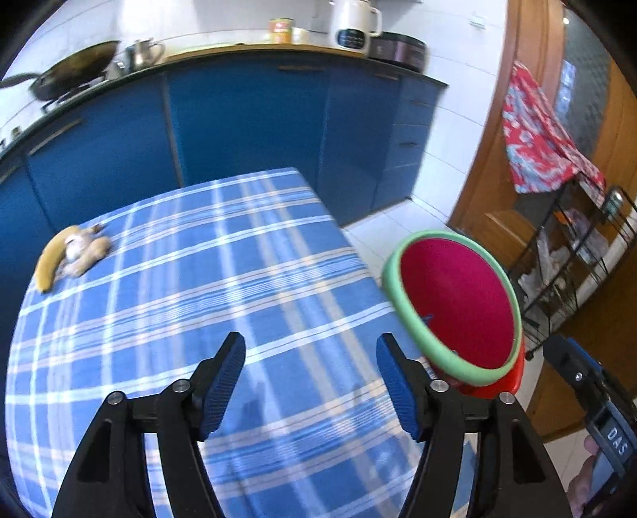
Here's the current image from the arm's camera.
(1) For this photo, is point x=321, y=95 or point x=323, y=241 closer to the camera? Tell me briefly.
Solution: Of point x=321, y=95 and point x=323, y=241, the one in front from the camera's view is point x=323, y=241.
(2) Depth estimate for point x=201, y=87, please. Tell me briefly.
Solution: Relative to the camera, point x=201, y=87 sits at a depth of 405 mm.
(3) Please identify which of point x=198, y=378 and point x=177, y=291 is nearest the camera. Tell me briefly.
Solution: Of point x=177, y=291 and point x=198, y=378, the one nearer the lens is point x=198, y=378.
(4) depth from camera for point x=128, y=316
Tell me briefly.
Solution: Looking through the camera, point x=128, y=316 is about 207 mm away.
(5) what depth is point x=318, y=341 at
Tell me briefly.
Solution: From where the picture was taken, point x=318, y=341 is about 212 mm away.
